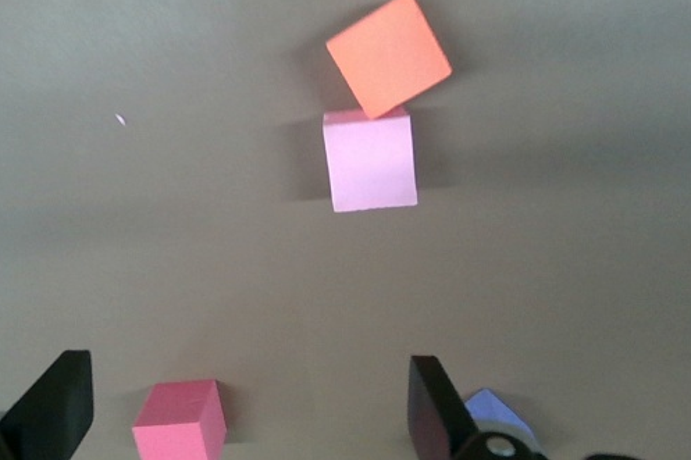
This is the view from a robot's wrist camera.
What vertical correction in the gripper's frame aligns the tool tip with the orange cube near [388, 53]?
5.0 inches up.
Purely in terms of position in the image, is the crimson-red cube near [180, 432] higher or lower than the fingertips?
Lower.
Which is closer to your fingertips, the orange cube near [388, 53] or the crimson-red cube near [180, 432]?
The orange cube.
